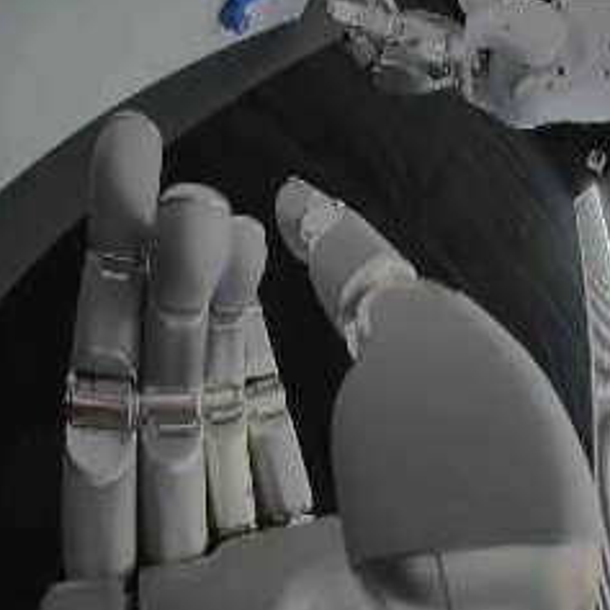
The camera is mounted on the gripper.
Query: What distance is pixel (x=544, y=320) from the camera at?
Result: About 1143 millimeters
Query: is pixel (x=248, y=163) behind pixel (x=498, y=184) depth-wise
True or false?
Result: False
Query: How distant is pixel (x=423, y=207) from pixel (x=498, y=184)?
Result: About 610 millimeters
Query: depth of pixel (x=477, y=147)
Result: About 1324 millimeters
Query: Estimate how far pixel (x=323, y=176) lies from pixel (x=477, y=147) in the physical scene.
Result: About 907 millimeters
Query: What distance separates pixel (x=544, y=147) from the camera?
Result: About 1950 millimeters
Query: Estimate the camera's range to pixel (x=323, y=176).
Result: About 822 millimeters
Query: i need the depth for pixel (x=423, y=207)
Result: About 973 millimeters
